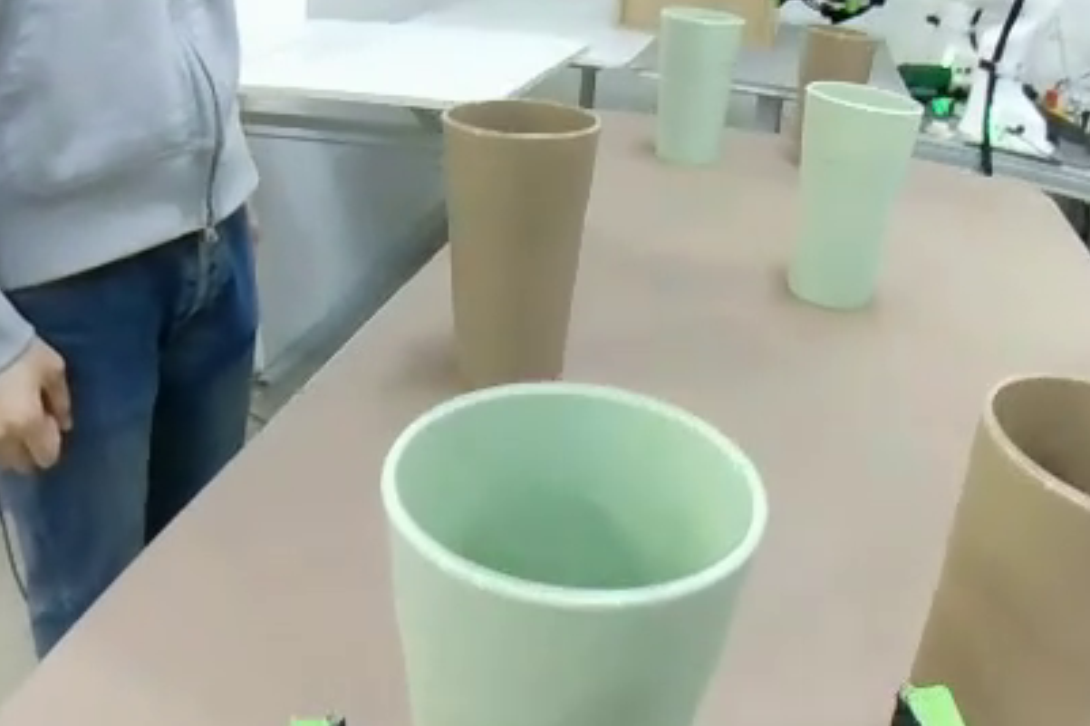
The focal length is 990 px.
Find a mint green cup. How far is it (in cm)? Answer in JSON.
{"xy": [577, 526], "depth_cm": 27.6}
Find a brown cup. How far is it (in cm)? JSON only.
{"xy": [835, 50], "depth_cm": 97.6}
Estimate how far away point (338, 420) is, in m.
0.550
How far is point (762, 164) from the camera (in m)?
1.059
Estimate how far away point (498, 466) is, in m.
0.264
